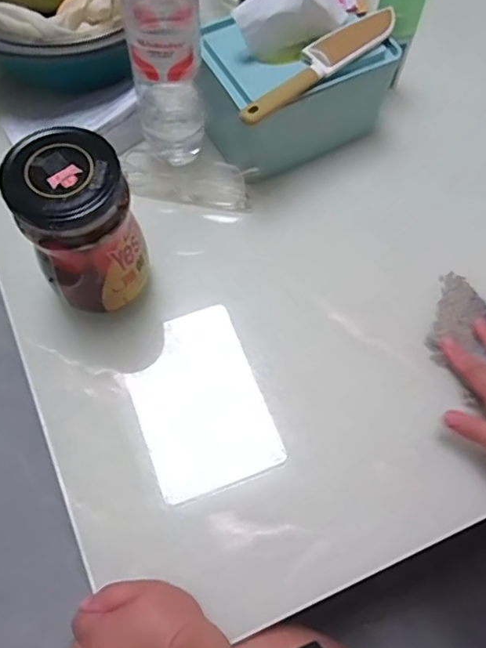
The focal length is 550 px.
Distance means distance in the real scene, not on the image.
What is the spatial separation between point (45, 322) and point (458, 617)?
2.512 feet

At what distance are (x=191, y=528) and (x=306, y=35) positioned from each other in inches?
17.84

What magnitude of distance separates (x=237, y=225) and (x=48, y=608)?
662mm

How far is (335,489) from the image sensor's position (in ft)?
1.509

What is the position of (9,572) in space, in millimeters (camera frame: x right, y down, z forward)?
(-359, 382, 832)

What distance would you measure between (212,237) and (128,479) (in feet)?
0.796

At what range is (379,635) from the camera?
82.2 cm

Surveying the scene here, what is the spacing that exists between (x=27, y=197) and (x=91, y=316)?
6.00 inches

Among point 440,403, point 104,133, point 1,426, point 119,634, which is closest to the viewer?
point 119,634

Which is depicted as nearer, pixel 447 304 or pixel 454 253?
pixel 447 304

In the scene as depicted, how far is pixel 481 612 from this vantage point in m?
0.843

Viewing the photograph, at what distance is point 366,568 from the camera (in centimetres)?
42.4

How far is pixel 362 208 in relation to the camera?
1.986ft

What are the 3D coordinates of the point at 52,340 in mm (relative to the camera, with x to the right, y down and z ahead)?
(-174, 15, 500)

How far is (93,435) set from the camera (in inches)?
18.52

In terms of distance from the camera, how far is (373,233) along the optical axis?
601 mm

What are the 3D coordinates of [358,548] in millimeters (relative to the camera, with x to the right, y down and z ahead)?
(91, 178, 430)

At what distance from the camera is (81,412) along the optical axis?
1.567ft

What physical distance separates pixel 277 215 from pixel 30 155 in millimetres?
261

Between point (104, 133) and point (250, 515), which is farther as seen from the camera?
point (104, 133)

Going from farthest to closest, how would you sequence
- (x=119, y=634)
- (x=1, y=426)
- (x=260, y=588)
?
1. (x=1, y=426)
2. (x=260, y=588)
3. (x=119, y=634)

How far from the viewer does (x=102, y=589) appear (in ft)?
1.346

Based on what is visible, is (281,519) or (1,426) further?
(1,426)
